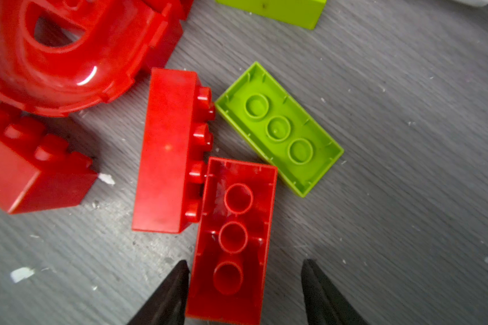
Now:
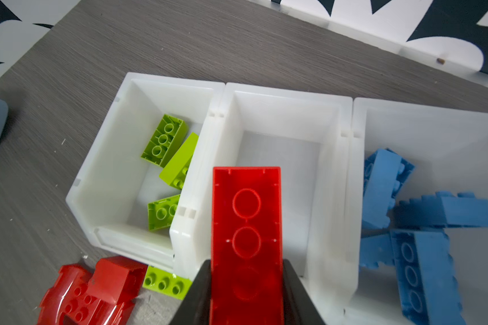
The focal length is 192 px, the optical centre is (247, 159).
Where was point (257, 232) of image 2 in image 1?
moved
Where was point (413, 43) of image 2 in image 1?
out of view
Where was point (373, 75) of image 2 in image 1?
out of view
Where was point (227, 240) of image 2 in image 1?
moved
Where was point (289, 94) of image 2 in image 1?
out of view
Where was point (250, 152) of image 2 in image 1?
out of view
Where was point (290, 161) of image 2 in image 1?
out of view
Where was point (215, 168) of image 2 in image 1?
moved
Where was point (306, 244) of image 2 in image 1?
out of view
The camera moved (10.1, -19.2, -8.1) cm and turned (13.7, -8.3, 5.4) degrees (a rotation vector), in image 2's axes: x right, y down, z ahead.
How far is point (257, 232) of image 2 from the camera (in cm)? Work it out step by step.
Match in image 1: it moved, so can't triangulate
Estimated depth ≈ 8.3 cm
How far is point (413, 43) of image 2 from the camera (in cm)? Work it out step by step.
Match in image 1: out of view, so can't triangulate
Estimated depth ≈ 29.0 cm
